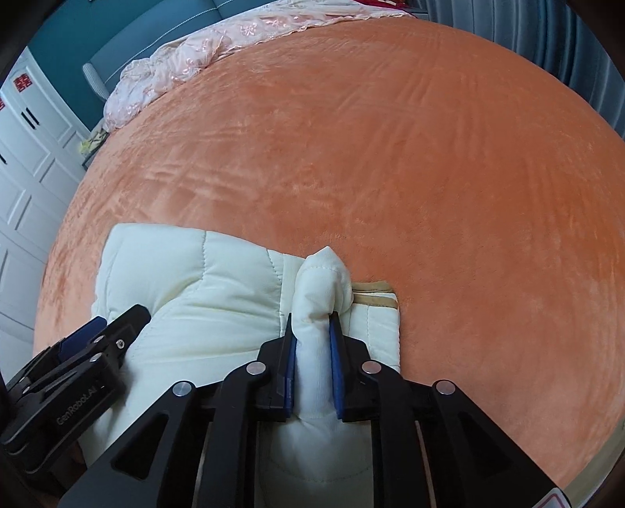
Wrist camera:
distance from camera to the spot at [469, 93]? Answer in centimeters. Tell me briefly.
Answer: Measured from the camera, the spot at [469, 93] is 23.3cm away.
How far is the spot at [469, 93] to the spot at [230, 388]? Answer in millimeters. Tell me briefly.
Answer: The real-world distance between the spot at [469, 93] and the spot at [230, 388] is approximately 417mm.
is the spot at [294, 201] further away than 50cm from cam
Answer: no
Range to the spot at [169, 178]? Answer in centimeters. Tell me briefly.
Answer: Along the camera's viewing axis, the spot at [169, 178] is 30.5cm out.
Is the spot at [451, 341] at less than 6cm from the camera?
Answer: no
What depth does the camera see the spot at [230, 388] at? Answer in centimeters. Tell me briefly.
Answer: Measured from the camera, the spot at [230, 388] is 6.5cm away.
